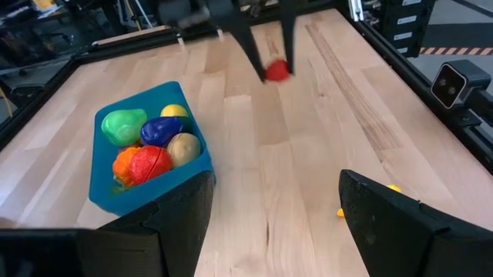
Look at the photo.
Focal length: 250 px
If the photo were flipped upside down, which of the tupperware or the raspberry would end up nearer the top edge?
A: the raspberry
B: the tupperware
B: the tupperware
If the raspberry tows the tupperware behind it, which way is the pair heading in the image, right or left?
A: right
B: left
A: right
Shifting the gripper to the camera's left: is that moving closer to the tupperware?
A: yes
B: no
A: yes
